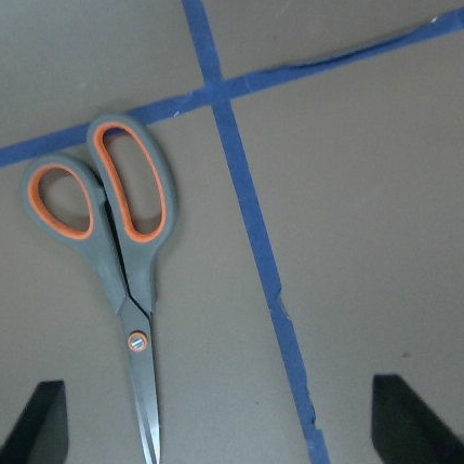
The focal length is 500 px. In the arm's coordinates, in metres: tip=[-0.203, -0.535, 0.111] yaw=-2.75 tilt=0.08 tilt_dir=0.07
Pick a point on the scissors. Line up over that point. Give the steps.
Scissors: pixel (122, 252)
Where the gripper would land: (218, 299)
Offset right in the picture: about -0.049 m
Offset up in the picture: about 0.026 m
Picture right, in the arm's axes = (cos(yaw), sin(yaw)) = (cos(-2.75), sin(-2.75)) = (-0.924, -0.382)
Picture up, in the arm's axes = (-sin(yaw), cos(yaw)) = (0.382, -0.924)
Move = offset right * picture right + offset up * picture up = -0.049 * (-0.924, -0.382) + 0.026 * (0.382, -0.924) = (0.055, -0.005) m
Target = tip + move = (-0.203, -0.535) + (0.055, -0.005) = (-0.148, -0.540) m
Distance to move = sqrt(0.055^2 + (-0.005)^2) = 0.055 m
Lined up before moving (within 0.02 m)? 0.055 >= 0.02, so no
